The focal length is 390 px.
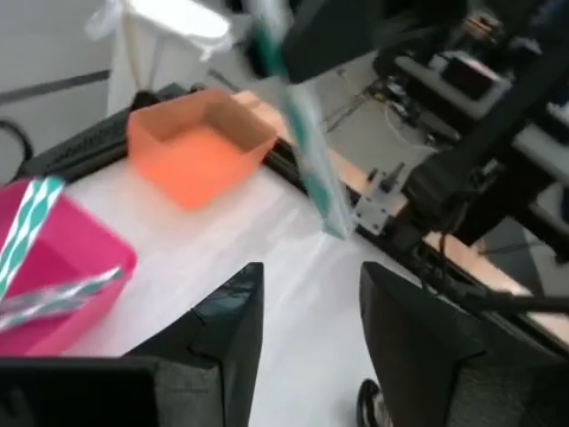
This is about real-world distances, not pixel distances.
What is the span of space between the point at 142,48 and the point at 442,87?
115.6cm

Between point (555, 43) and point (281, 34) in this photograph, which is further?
point (555, 43)

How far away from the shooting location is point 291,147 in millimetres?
654

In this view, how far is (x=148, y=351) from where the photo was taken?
0.198ft

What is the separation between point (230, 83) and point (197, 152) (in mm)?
2278

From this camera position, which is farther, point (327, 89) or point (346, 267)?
point (327, 89)

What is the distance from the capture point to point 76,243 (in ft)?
1.11

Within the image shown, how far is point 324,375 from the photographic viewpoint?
1.302 ft

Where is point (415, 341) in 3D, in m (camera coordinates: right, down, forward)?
(0.024, 0.024, 0.071)

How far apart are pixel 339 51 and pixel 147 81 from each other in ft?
5.43

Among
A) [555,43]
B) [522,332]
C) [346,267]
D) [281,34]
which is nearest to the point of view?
[281,34]

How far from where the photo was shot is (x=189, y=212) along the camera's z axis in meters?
0.47

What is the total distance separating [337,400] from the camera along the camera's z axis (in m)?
0.38

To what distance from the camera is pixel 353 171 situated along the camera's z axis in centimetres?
71.2

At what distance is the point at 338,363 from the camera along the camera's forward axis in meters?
0.41

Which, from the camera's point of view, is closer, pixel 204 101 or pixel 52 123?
pixel 204 101

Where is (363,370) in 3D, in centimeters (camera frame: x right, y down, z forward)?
(8.7, 17.3, 42.3)

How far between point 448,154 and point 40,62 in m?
2.14

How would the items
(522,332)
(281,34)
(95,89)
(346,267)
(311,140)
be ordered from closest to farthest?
(281,34) → (311,140) → (346,267) → (522,332) → (95,89)

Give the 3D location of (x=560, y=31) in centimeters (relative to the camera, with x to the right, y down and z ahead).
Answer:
(28.5, -18.9, 40.4)

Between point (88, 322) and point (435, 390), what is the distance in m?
0.31

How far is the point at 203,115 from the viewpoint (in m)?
0.59

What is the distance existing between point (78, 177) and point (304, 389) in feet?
1.10
